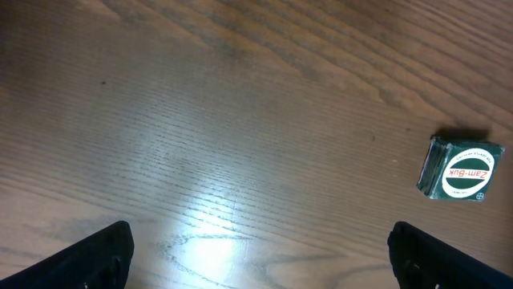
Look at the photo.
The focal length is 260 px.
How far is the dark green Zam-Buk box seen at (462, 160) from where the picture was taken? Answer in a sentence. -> The depth is 257 mm.
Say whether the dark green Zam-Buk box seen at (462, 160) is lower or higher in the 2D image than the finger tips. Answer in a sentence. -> In the 2D image, the dark green Zam-Buk box seen at (462, 160) appears higher than the finger tips.
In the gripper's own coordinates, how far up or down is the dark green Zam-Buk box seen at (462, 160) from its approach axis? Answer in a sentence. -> Shift 55 mm down.
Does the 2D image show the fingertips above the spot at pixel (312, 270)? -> Yes.
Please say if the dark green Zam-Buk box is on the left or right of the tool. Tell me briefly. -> The dark green Zam-Buk box? right.
